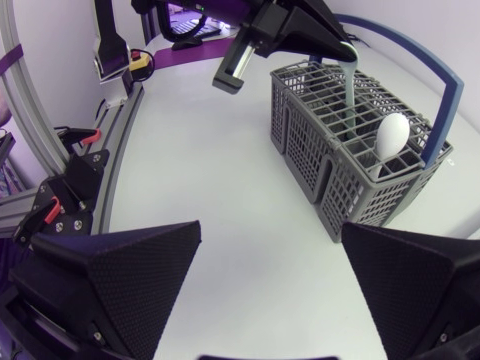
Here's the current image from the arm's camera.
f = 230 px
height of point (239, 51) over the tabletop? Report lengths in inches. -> 7.7 in
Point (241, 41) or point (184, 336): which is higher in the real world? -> point (241, 41)
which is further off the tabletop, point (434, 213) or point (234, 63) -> point (234, 63)
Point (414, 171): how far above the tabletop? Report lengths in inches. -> 4.7 in
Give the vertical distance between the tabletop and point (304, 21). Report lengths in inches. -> 8.5 in
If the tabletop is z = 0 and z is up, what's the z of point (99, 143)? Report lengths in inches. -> 1.5 in
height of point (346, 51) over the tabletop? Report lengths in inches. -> 7.6 in
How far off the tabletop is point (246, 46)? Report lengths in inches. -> 7.8 in
